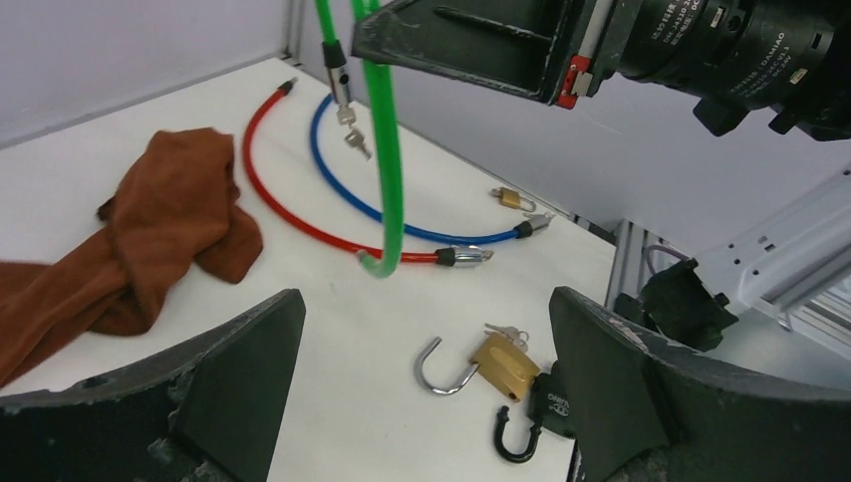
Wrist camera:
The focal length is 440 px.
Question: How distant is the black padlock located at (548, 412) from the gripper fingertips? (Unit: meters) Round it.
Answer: 0.35

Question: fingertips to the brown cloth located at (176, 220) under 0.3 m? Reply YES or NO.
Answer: NO

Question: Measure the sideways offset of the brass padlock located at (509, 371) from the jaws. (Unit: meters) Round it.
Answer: right 0.09

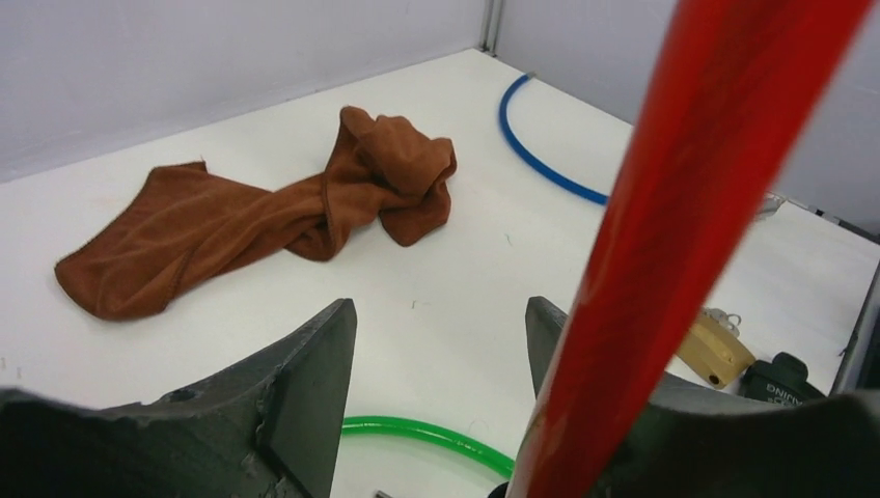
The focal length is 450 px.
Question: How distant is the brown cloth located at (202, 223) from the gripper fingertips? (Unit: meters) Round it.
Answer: 0.37

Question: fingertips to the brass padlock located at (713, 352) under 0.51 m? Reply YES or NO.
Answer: YES

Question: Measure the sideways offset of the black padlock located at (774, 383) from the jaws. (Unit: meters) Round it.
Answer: right 0.27

